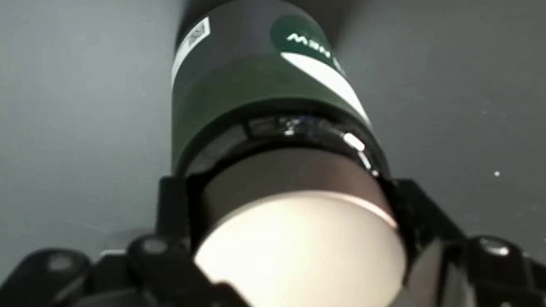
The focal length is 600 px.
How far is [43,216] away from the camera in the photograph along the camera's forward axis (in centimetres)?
28.5

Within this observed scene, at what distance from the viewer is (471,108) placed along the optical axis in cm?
28.1

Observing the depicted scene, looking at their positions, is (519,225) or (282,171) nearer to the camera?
(282,171)

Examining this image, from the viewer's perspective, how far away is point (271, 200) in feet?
0.454

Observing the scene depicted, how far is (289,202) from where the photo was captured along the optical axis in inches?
5.48

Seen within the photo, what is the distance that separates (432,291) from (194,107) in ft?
0.270

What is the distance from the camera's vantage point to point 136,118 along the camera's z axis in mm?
261

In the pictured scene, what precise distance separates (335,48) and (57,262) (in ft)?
0.566

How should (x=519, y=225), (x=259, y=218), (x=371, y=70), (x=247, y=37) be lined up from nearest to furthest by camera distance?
(x=259, y=218) → (x=247, y=37) → (x=371, y=70) → (x=519, y=225)

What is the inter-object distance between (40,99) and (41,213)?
6.5 centimetres

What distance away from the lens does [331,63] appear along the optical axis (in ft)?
0.654

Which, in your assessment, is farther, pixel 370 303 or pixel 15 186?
pixel 15 186

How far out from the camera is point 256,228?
142 mm

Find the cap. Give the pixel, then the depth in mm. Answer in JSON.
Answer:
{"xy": [305, 258], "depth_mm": 150}

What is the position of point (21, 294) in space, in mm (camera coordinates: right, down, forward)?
(-44, 25, 100)

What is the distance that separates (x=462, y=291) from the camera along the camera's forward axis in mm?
130

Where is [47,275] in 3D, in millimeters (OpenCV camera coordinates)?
(-41, 22, 106)

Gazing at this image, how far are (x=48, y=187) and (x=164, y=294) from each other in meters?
0.197
